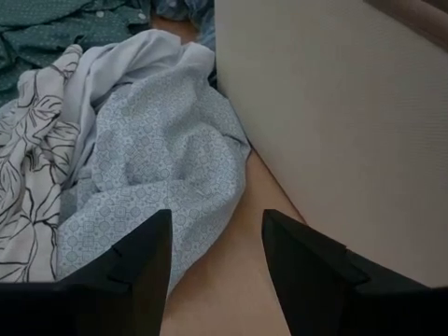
Q: Left of the end effector or right of it, where's the pale blue shirt at (158,159)? Use a full sentence.
A: To reach the pale blue shirt at (158,159), the hand has to go left.
Q: How much farther forward along the tool axis is the pale blue shirt at (158,159) than the fingertips? Use a full sentence.
A: The approach-axis offset between the TCP and the pale blue shirt at (158,159) is 132 mm.
